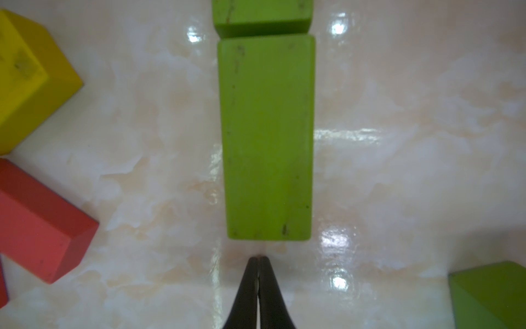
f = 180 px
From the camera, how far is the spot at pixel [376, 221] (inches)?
3.5 inches

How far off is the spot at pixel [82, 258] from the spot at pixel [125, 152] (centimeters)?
6.7 centimeters

